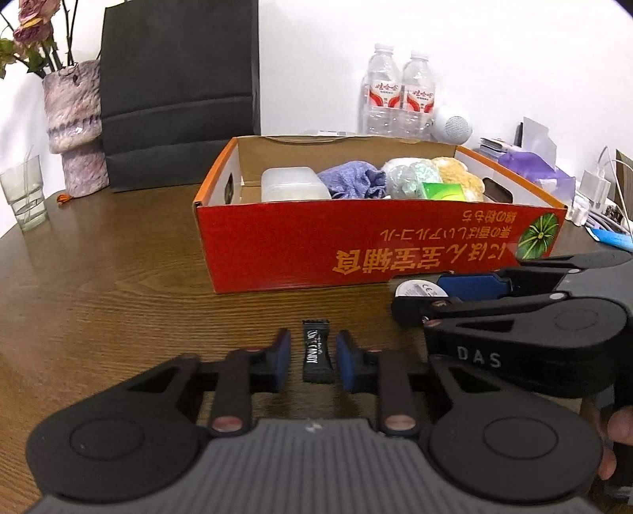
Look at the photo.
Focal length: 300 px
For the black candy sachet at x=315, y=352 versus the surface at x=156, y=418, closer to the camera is the surface at x=156, y=418.
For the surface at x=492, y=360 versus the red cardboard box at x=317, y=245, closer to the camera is the surface at x=492, y=360.
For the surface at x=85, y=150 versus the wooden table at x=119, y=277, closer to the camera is the wooden table at x=119, y=277.
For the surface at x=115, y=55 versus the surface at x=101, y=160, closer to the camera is the surface at x=115, y=55.
